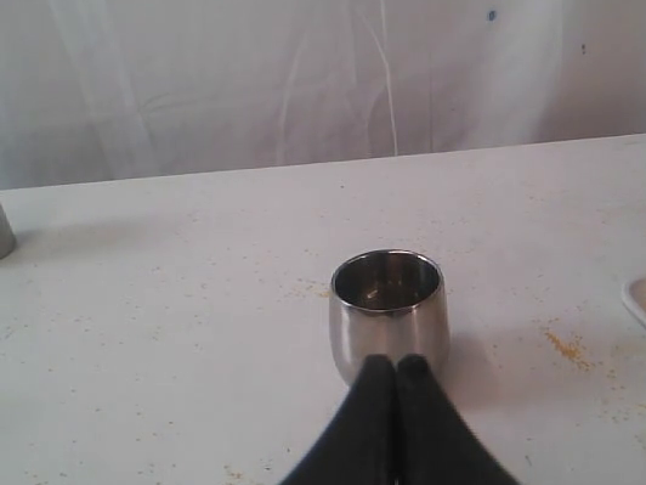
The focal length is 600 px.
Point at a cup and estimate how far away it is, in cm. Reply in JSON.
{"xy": [386, 297], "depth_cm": 38.6}
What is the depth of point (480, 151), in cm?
72.0
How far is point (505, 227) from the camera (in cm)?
55.4
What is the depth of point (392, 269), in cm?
38.3
